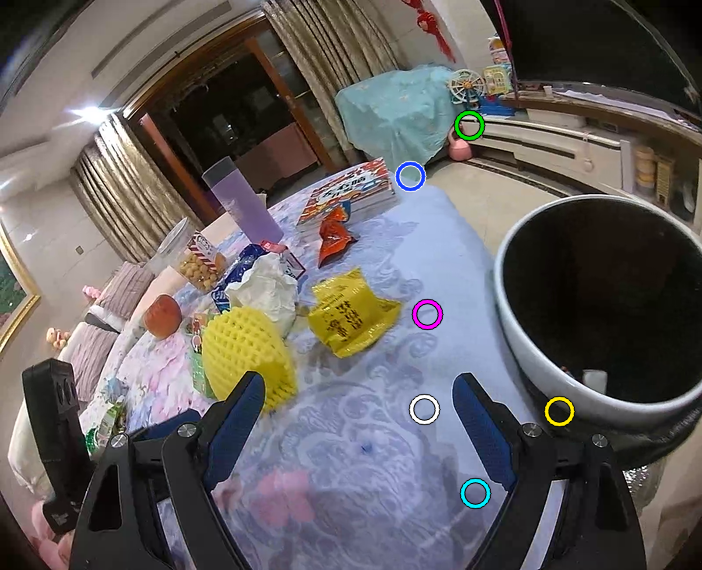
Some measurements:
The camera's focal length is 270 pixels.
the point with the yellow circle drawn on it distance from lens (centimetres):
10
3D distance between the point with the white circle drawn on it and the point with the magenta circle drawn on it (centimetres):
7
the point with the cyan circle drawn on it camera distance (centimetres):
10
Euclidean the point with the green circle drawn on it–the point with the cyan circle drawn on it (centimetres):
186
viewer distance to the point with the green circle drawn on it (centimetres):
134
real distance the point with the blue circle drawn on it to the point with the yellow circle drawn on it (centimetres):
179
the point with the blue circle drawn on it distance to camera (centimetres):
164
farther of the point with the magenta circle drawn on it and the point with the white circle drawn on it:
point with the magenta circle drawn on it
